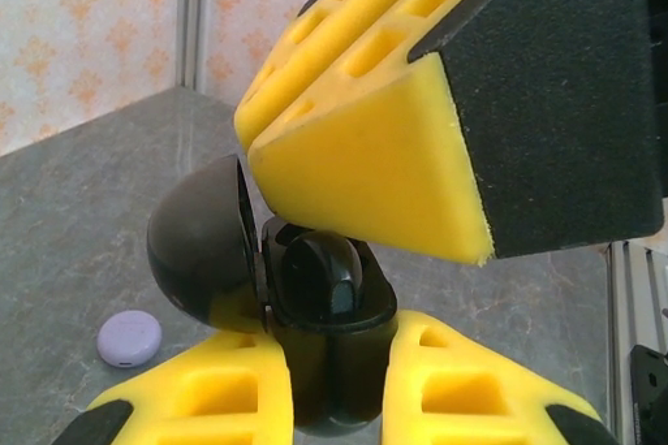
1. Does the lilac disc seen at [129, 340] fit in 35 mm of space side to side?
no
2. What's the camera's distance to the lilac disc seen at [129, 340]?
~0.406 m
